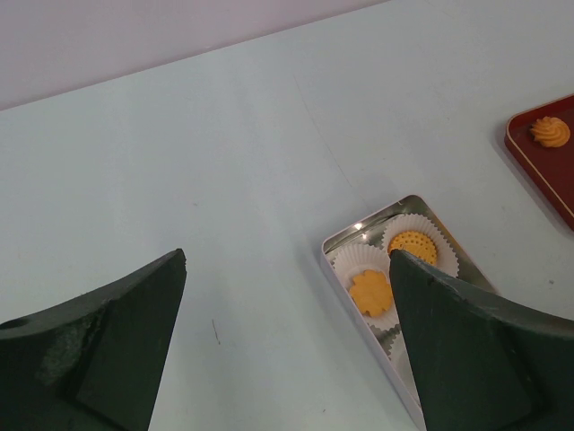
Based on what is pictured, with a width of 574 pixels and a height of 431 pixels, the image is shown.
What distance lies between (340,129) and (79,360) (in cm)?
40.1

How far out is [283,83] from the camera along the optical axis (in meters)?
0.470

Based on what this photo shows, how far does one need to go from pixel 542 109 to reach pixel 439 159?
140 millimetres

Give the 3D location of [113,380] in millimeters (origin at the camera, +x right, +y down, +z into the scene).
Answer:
(-46, 42, 91)

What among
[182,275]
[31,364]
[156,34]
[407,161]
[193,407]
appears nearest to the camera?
[31,364]

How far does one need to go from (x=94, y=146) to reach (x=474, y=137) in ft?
1.550

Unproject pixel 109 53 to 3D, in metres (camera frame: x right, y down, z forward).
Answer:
(-0.237, -0.217, 0.457)

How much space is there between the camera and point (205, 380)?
12.95 inches

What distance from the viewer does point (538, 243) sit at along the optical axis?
364mm

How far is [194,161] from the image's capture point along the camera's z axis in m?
0.426

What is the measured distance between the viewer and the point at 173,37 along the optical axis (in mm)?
468

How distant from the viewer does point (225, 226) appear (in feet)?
1.281

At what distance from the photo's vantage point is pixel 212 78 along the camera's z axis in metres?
0.479

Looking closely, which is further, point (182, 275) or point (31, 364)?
point (182, 275)

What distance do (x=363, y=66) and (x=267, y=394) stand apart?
16.43 inches

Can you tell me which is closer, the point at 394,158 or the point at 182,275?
the point at 182,275

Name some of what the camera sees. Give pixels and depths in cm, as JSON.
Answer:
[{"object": "flower-shaped orange cookie", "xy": [371, 293], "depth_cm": 33.7}, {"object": "table", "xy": [225, 134], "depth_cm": 44.0}, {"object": "orange swirl cookie", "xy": [550, 131], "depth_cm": 40.2}]

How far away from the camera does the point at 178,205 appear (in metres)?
0.404
